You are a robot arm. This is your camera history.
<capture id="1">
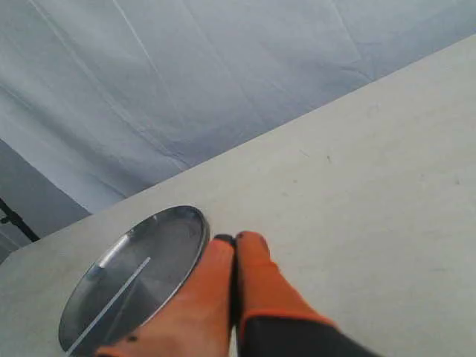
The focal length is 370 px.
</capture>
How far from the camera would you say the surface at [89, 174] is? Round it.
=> Roughly 106 centimeters.
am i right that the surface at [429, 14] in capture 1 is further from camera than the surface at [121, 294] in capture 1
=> Yes.
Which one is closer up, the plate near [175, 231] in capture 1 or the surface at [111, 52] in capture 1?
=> The plate near [175, 231] in capture 1 is closer.
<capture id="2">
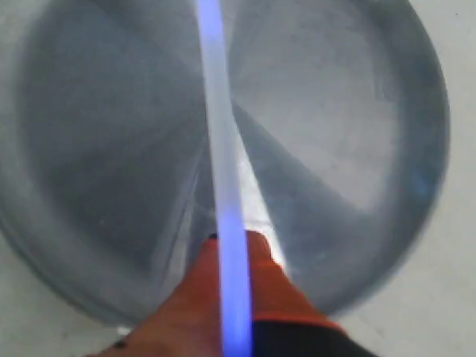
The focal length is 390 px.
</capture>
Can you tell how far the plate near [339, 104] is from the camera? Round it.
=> It's roughly 24 centimeters from the lens.
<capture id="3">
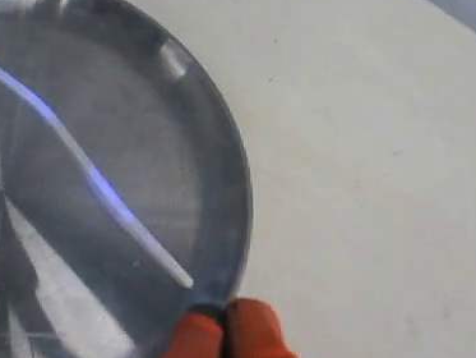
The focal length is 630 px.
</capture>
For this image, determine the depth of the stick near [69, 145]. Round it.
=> Maybe 34 centimeters.
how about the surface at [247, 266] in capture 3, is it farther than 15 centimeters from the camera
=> Yes.
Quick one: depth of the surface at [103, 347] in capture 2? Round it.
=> 18 centimeters or so.
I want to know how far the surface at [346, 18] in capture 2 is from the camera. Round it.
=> Approximately 25 centimeters.
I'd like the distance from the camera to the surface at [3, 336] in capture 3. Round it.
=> That's 30 centimeters.
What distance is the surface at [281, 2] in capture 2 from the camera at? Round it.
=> The surface at [281, 2] in capture 2 sits about 25 centimeters away.
